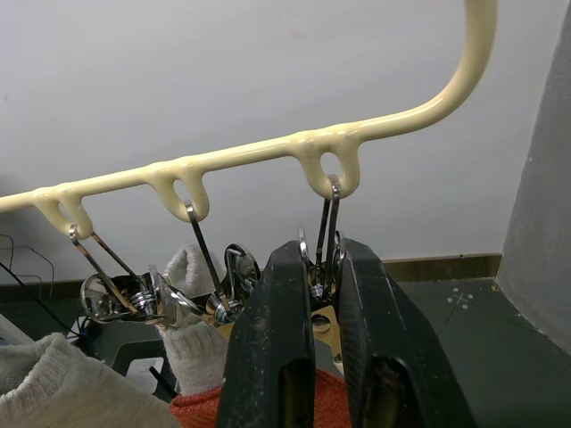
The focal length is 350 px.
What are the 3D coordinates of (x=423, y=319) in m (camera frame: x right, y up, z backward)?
(0.027, -0.020, -0.067)

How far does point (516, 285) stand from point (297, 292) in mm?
1047

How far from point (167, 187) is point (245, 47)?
2.202 feet

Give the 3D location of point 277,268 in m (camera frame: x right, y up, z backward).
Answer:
(-0.002, -0.012, -0.080)

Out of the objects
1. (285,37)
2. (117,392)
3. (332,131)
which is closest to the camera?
(332,131)

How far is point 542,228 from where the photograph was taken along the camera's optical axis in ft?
2.531

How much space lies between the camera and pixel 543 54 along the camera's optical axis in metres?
0.652

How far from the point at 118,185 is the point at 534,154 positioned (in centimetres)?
87.9

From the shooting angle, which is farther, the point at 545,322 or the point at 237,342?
the point at 545,322

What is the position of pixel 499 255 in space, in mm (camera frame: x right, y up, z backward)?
(595, -115, -965)

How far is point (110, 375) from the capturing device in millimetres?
193

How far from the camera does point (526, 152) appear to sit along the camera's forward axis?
781 mm

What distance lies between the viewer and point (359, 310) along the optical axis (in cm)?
6.9

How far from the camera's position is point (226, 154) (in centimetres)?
10.4

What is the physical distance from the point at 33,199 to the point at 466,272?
3.564 ft

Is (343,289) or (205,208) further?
(205,208)

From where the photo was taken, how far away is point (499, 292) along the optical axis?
942 mm

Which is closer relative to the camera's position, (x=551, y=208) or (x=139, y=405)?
(x=139, y=405)

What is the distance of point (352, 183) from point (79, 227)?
4.02 inches

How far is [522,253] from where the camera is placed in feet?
2.819

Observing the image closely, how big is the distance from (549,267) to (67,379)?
92.9 cm

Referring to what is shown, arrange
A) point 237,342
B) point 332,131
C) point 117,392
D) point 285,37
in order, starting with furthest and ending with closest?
1. point 285,37
2. point 117,392
3. point 332,131
4. point 237,342

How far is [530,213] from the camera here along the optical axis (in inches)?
31.55
